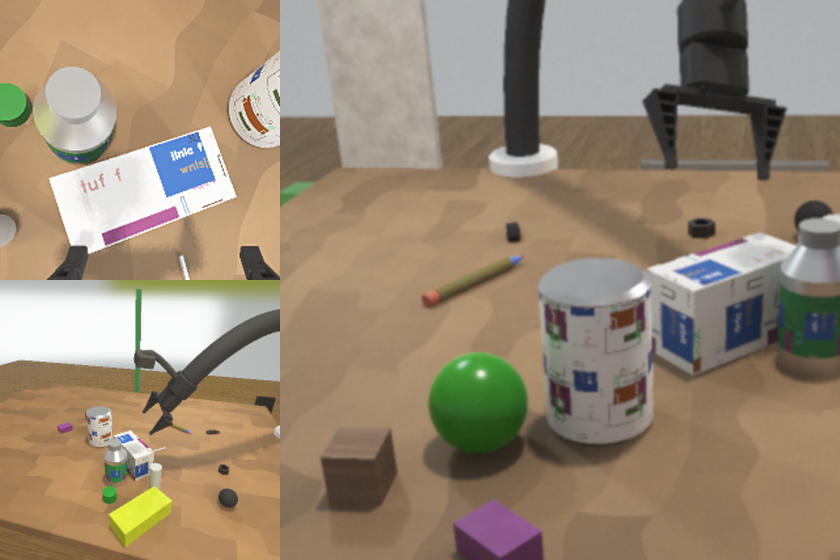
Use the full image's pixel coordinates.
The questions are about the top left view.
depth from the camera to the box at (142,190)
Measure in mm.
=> Roughly 210 mm.
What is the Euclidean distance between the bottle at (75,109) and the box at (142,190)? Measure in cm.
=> 7.2 cm or so.
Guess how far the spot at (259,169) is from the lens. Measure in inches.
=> That's 12.0 in.
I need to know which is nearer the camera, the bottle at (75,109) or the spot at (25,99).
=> The bottle at (75,109) is closer.
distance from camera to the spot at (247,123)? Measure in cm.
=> Looks like 28.0 cm.
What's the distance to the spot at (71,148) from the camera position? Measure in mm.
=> 202 mm, roughly.
